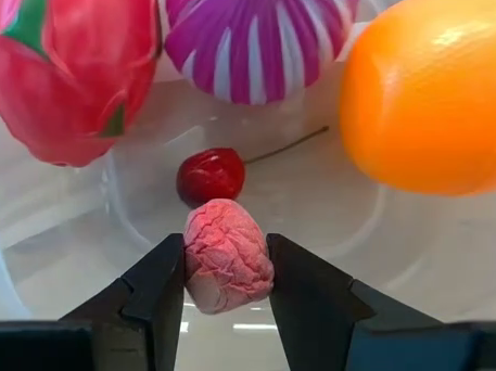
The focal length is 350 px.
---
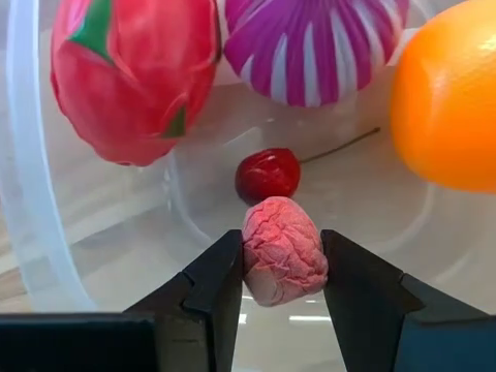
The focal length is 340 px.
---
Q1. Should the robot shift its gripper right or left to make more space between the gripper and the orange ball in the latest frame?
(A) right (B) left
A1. (B) left

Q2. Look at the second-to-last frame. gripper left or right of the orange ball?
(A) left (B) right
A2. (A) left

